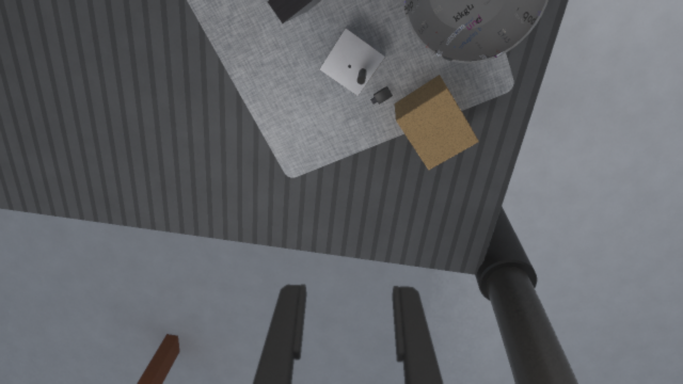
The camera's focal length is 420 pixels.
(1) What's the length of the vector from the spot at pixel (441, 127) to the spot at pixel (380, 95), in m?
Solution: 0.104 m.
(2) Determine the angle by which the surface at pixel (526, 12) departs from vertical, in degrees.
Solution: 33 degrees.
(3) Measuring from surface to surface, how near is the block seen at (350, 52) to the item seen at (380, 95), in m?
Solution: 0.019 m.
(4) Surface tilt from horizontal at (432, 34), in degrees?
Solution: 51 degrees.
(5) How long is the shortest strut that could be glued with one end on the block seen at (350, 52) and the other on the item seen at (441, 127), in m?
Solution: 0.050 m.
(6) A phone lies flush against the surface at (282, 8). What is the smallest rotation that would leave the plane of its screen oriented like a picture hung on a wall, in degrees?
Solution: 90 degrees.
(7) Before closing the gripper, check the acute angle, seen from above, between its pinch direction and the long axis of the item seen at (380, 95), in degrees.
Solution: 33 degrees.
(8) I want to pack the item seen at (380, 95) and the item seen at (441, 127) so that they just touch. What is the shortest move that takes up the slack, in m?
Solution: 0.011 m.
